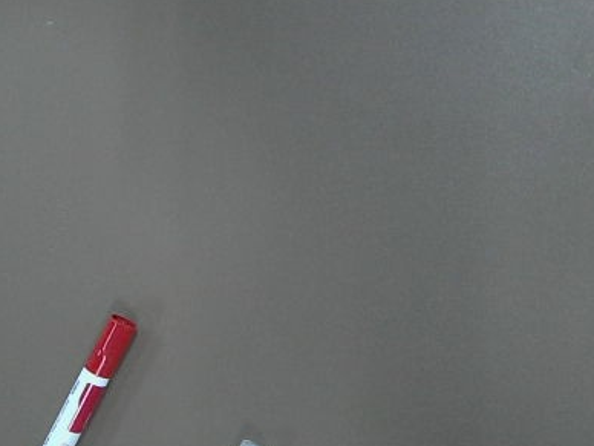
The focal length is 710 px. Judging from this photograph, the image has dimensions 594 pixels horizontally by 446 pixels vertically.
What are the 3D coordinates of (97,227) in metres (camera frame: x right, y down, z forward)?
(-0.109, 0.002, 0.382)

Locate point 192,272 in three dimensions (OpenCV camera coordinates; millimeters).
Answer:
(-55, 26, 368)

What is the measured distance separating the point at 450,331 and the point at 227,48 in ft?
0.609

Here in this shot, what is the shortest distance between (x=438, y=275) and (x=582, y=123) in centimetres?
9.6

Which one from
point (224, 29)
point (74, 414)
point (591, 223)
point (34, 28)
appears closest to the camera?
point (591, 223)

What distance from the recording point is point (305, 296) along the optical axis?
0.353m

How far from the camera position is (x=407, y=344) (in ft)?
1.116

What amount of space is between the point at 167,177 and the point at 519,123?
17.9 centimetres

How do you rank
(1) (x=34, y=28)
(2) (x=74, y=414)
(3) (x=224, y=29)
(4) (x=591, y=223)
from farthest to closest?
(1) (x=34, y=28), (3) (x=224, y=29), (2) (x=74, y=414), (4) (x=591, y=223)

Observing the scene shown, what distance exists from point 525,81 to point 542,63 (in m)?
0.011

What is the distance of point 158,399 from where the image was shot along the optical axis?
36.3 cm

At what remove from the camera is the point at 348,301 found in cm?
34.9

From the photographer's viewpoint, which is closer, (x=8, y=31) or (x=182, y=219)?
(x=182, y=219)

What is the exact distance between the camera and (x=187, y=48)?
38.3 cm

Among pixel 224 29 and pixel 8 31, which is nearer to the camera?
pixel 224 29

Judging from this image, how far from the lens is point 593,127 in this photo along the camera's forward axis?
1.100 ft

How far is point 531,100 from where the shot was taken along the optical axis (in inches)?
13.48

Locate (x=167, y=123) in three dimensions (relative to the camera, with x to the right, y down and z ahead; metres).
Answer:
(-0.069, -0.053, 0.381)

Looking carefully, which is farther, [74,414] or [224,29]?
[224,29]

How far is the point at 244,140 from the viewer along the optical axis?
0.370m

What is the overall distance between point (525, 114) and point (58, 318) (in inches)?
10.34

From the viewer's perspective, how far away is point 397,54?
359 millimetres

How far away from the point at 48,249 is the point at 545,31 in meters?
0.279
